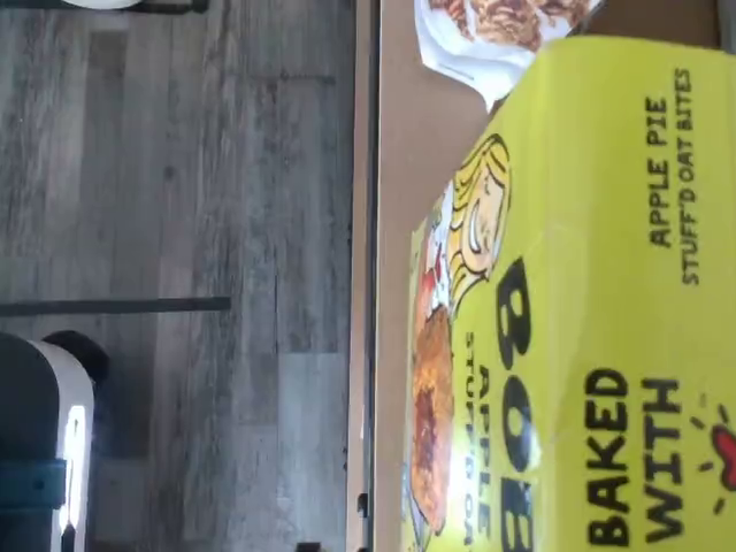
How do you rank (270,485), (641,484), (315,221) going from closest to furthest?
(641,484), (270,485), (315,221)

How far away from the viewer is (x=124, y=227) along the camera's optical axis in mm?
1002

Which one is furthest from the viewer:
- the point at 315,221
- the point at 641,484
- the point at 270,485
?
the point at 315,221

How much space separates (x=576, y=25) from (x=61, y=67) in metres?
1.015

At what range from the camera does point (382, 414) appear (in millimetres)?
266

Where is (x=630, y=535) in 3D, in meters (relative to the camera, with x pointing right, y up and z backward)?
(0.041, -0.040, -0.114)

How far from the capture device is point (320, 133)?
1.046 meters

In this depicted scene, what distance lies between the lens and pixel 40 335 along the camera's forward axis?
96.7 cm

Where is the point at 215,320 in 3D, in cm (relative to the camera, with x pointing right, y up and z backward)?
(-23.0, -4.5, -98.4)

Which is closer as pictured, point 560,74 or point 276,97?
point 560,74

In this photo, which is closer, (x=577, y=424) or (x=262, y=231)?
(x=577, y=424)

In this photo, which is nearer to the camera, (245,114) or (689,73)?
(689,73)

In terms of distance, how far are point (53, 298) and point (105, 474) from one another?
255 millimetres

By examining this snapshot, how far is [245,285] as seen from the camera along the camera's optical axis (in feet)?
3.267

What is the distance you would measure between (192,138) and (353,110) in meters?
0.244

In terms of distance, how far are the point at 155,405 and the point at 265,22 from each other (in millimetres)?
597

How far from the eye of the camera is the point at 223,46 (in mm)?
1063

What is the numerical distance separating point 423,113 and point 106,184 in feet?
2.744

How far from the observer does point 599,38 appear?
130 millimetres

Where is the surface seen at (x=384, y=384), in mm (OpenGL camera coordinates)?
(3, -37, -268)

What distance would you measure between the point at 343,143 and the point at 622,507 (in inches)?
38.17

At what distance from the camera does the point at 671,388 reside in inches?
4.68

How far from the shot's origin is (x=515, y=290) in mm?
141
